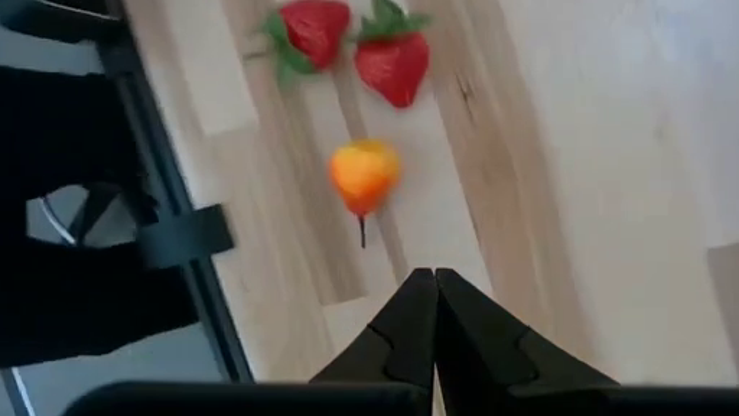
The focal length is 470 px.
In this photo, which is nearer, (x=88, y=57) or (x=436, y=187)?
(x=436, y=187)

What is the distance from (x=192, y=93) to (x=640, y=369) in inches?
10.00

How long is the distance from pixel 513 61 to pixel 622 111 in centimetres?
5.0

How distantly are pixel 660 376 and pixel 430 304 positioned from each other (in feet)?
0.579

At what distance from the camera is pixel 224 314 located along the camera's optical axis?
0.865 ft

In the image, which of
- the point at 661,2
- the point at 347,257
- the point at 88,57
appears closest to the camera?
the point at 661,2

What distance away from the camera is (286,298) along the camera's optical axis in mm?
251

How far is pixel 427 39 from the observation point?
209 mm

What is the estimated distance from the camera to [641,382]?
204 mm

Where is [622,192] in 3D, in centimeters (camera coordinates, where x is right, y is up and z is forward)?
(10.8, 0.6, 19.5)

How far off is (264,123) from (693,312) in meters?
0.215

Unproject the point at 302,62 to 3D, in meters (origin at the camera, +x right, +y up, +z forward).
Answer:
(-0.029, 0.063, 0.205)

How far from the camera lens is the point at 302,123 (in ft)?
0.764

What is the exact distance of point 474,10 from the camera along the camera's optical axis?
20.1 centimetres

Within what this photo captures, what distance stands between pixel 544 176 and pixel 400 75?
0.252ft

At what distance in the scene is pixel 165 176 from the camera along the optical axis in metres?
0.261

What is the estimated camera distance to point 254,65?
235 millimetres

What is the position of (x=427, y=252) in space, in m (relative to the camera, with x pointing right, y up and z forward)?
(0.028, -0.021, 0.225)

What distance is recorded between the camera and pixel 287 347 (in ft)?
0.839

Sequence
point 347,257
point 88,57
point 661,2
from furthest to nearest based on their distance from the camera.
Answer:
1. point 88,57
2. point 347,257
3. point 661,2

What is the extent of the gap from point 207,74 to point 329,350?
156 millimetres

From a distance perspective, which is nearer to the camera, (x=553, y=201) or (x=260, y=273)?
(x=553, y=201)
